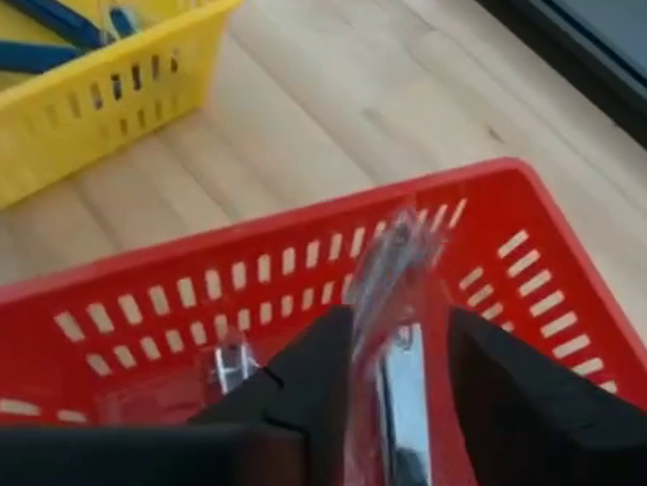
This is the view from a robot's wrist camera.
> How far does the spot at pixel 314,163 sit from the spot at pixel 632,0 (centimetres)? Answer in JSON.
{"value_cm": 182.9}
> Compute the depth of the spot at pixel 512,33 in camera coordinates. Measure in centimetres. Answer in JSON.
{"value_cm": 26.5}
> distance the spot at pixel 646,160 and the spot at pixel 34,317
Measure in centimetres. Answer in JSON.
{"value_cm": 26.0}
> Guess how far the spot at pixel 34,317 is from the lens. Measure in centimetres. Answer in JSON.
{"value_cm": 11.7}
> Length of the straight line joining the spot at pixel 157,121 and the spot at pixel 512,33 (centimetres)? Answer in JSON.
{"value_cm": 19.2}
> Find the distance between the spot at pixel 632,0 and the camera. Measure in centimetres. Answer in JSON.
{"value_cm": 153.8}
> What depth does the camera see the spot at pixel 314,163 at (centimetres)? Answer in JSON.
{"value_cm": 20.7}
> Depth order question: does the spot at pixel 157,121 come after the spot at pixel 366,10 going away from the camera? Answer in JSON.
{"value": false}
